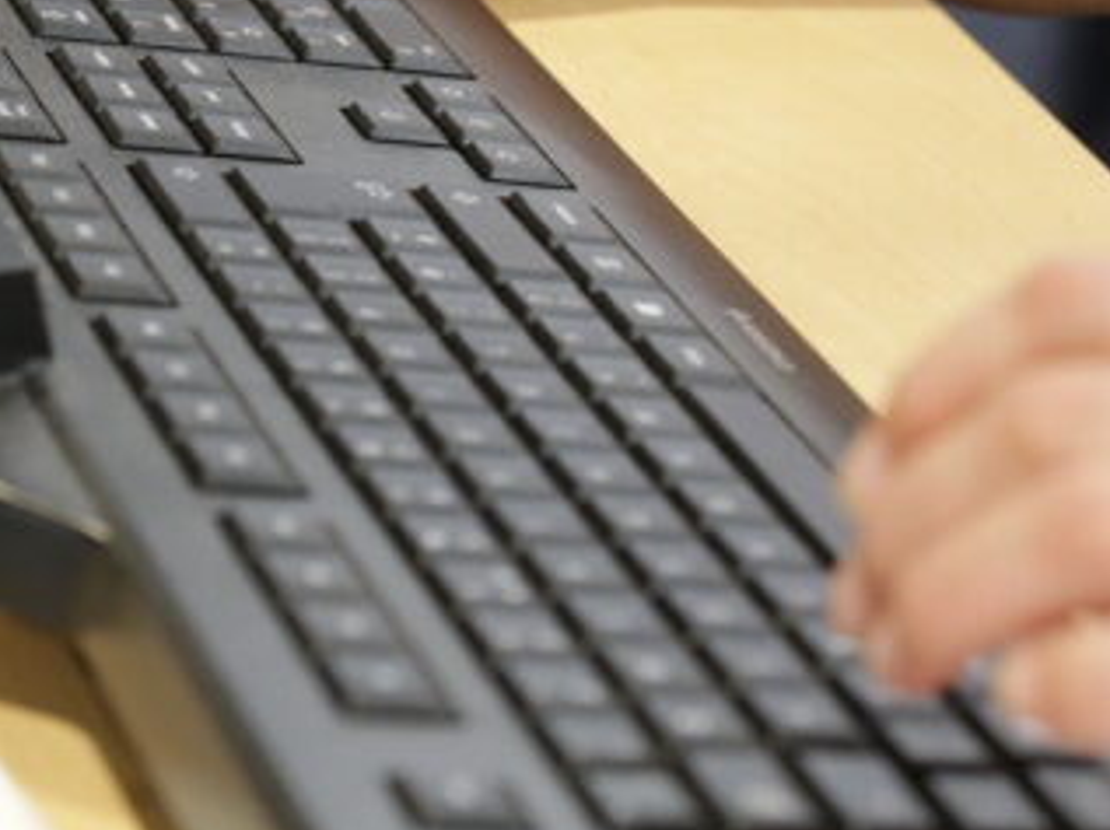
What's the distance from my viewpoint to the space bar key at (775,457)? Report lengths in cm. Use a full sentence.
The photo places the space bar key at (775,457) at a depth of 79.1 cm.
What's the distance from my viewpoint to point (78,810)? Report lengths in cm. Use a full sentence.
The photo places point (78,810) at a depth of 73.2 cm.
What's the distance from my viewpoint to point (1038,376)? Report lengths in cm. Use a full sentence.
The photo places point (1038,376) at a depth of 72.3 cm.
